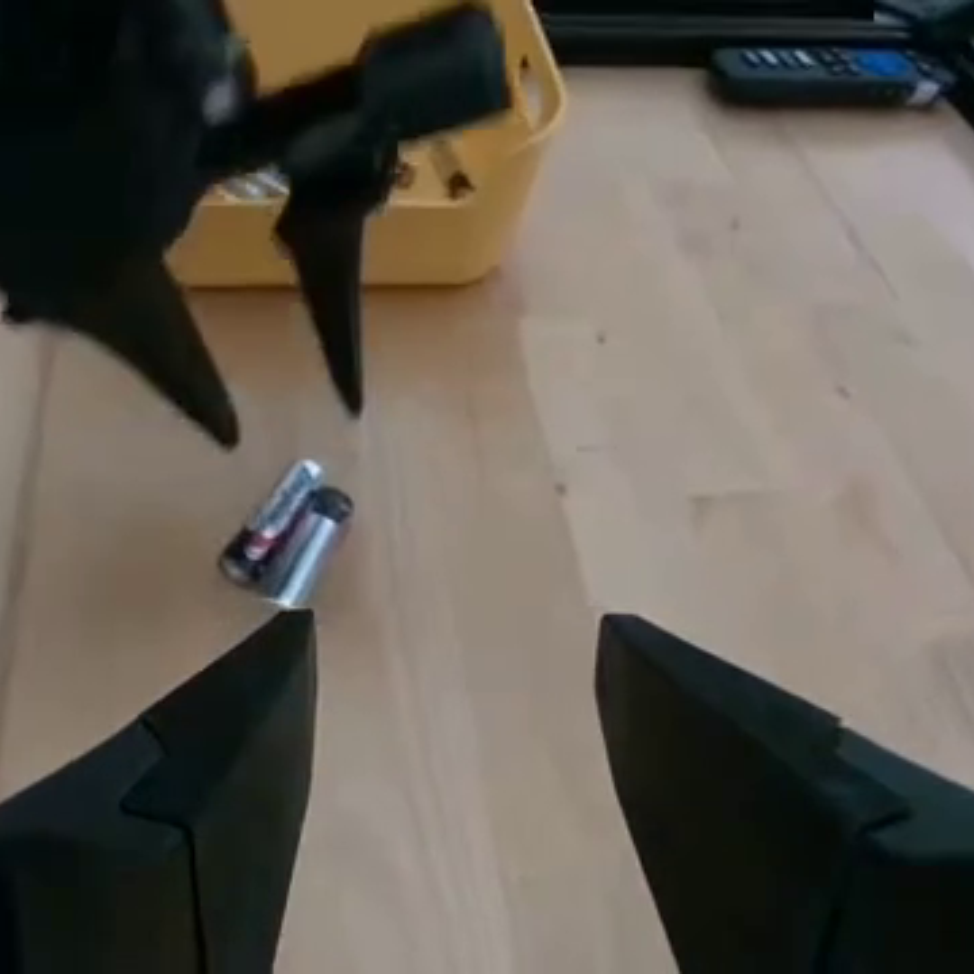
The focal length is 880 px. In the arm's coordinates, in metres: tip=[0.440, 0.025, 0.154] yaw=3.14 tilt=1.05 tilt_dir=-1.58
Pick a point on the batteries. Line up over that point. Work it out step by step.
Batteries: pixel (288, 531)
Going straight down, the gripper lands at: (411, 940)
Gap right in the picture: about -0.040 m
Gap up in the picture: about 0.124 m
Picture right, in the arm's axes = (cos(yaw), sin(yaw)) = (cos(3.14), sin(3.14)) = (-1.000, 0.002)
Picture up, in the arm's axes = (-sin(yaw), cos(yaw)) = (-0.002, -1.000)
Move = gap right * picture right + gap up * picture up = -0.040 * (-1.000, 0.002) + 0.124 * (-0.002, -1.000) = (0.040, -0.124) m
Goal = tip + move = (0.440, 0.025) + (0.040, -0.124) = (0.480, -0.099) m
Distance to move = sqrt(0.040^2 + (-0.124)^2) = 0.130 m
Lined up already (within 0.02 m)? 0.130 >= 0.02, so no
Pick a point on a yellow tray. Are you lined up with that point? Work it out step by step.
Yellow tray: pixel (442, 231)
Going straight down, the gripper lands at: (411, 940)
Gap right in the picture: about 0.015 m
Gap up in the picture: about 0.247 m
Picture right, in the arm's axes = (cos(yaw), sin(yaw)) = (cos(3.14), sin(3.14)) = (-1.000, 0.002)
Picture up, in the arm's axes = (-sin(yaw), cos(yaw)) = (-0.002, -1.000)
Move = gap right * picture right + gap up * picture up = 0.015 * (-1.000, 0.002) + 0.247 * (-0.002, -1.000) = (-0.015, -0.247) m
Goal = tip + move = (0.440, 0.025) + (-0.015, -0.247) = (0.425, -0.222) m
Distance to move = sqrt((-0.015)^2 + (-0.247)^2) = 0.247 m
Lined up (within 0.02 m)? 0.247 >= 0.02, so no
